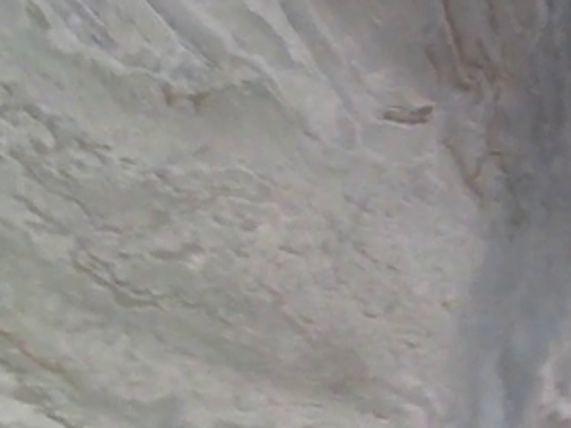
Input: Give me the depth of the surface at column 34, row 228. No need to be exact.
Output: 150 mm
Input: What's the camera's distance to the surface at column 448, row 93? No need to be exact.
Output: 232 mm
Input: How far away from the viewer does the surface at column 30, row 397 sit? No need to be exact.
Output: 163 mm
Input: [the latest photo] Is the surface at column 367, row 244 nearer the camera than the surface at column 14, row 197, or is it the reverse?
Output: the surface at column 14, row 197
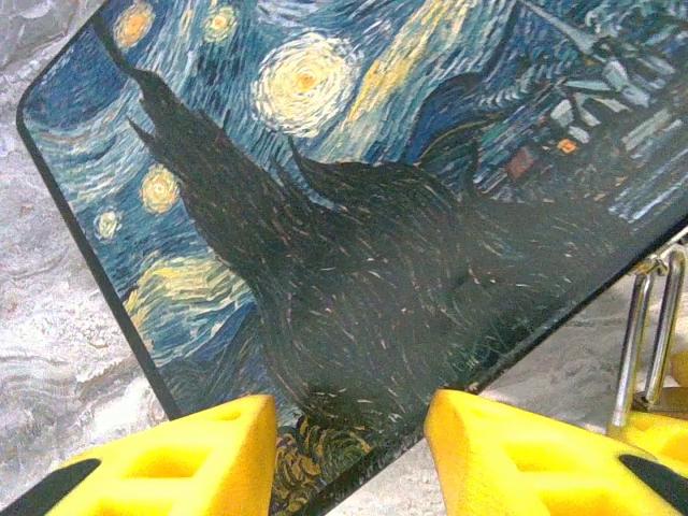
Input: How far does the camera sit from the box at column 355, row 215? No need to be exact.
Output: 102 mm
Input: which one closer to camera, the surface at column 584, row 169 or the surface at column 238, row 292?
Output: the surface at column 584, row 169
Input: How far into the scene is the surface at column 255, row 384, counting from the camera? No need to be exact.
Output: 102 mm
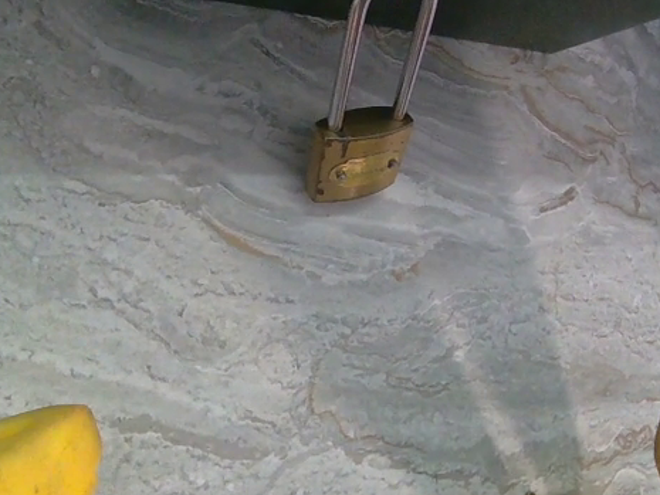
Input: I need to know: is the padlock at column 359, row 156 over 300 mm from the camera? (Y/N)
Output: N
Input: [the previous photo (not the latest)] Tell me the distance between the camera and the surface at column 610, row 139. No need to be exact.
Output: 86 mm
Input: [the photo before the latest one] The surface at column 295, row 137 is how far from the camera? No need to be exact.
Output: 111 mm
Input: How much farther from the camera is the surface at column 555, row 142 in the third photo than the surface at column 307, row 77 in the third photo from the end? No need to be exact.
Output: 39 mm
